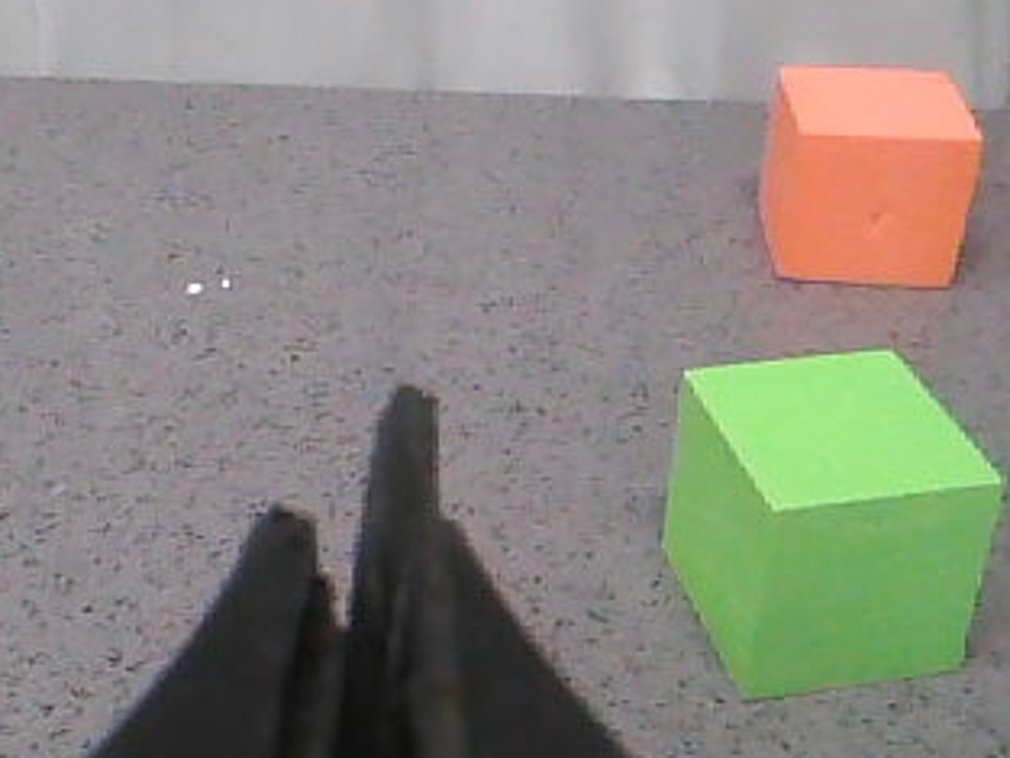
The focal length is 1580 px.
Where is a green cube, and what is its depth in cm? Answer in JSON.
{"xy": [834, 504], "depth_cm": 37.7}
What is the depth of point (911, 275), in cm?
57.7
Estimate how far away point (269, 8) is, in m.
0.72
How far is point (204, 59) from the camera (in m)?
0.74
